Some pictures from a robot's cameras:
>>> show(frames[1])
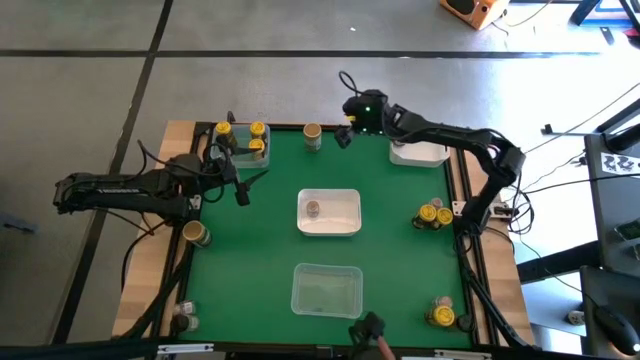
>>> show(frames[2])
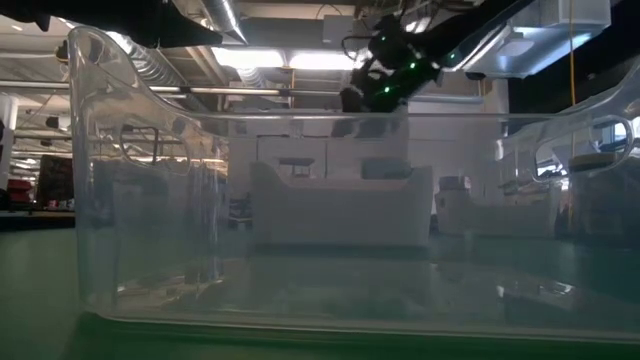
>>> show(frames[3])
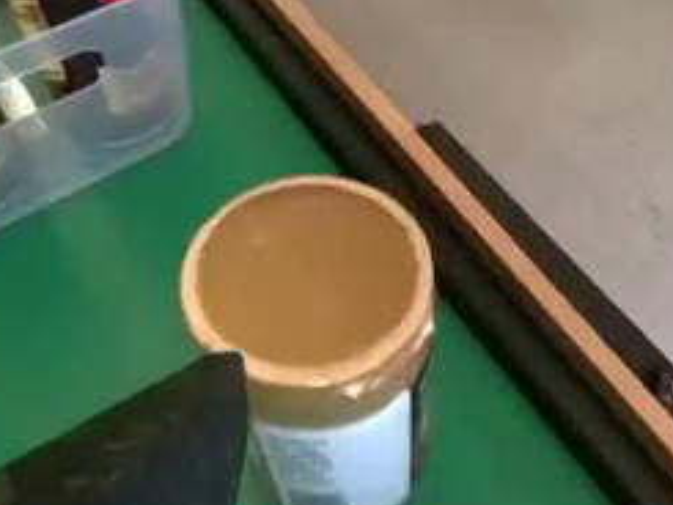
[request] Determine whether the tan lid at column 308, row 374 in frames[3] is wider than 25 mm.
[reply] yep
